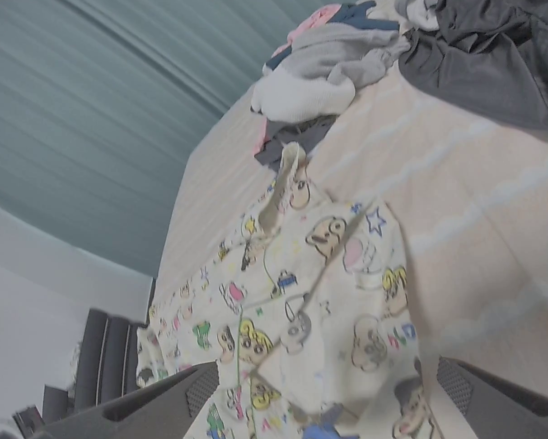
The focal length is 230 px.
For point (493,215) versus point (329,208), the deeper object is point (329,208).
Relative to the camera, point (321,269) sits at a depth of 21 centimetres.
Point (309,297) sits 22 centimetres from the camera.
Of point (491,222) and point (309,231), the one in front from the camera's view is point (491,222).
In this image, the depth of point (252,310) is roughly 22 centimetres.
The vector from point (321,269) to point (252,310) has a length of 8 centimetres.
